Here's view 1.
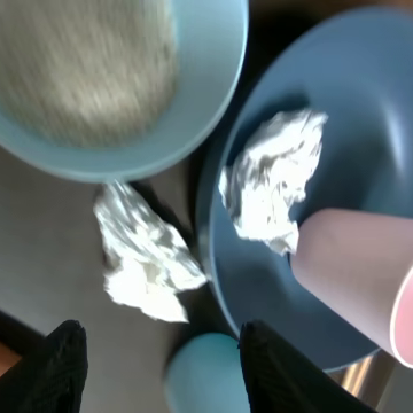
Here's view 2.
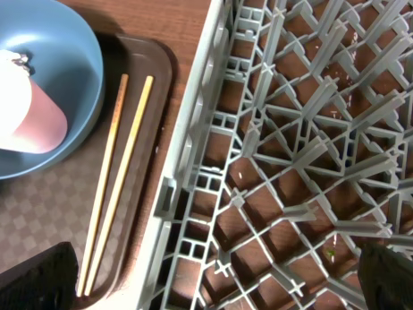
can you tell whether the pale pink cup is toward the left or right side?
left
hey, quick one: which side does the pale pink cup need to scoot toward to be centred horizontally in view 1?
left
